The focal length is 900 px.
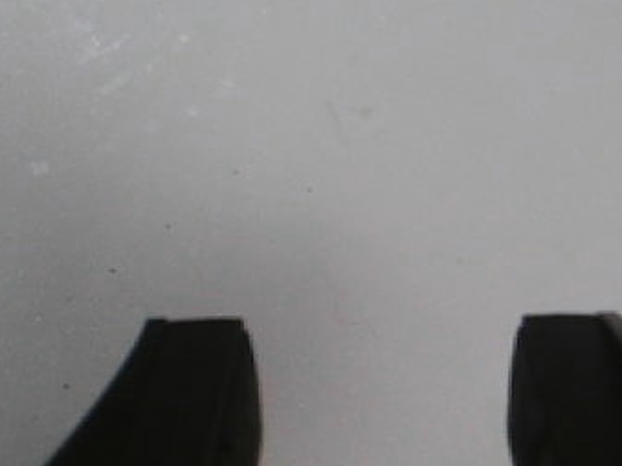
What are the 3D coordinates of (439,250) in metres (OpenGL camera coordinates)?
(0.043, -0.006, -0.305)

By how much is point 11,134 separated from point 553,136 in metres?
0.185

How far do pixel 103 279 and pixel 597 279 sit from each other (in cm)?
16.4

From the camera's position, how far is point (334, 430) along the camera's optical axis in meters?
0.289

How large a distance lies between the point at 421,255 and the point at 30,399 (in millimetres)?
128

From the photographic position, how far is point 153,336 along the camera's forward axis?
0.101 meters

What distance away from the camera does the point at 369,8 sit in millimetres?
323

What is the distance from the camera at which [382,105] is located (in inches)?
12.38

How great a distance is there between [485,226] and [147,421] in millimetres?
234

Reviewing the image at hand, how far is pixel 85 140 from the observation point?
0.981 ft

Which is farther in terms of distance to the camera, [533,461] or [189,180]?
[189,180]

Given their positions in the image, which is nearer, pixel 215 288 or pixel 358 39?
pixel 215 288

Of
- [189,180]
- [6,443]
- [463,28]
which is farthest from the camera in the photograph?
[463,28]

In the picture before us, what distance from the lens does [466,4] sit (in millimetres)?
327

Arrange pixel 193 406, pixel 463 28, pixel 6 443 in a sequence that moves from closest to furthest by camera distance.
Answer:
pixel 193 406, pixel 6 443, pixel 463 28

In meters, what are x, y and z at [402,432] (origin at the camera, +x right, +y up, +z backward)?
(0.029, -0.062, -0.291)

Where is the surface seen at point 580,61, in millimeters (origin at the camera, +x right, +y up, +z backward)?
(100, 64, -328)

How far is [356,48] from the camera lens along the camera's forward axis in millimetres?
318

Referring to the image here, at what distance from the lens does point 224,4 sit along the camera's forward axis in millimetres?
316

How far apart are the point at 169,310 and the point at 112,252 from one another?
0.026 metres

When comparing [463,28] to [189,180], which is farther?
[463,28]

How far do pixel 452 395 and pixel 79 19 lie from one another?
17.7 cm

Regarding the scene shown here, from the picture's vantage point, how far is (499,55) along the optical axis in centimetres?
32.4
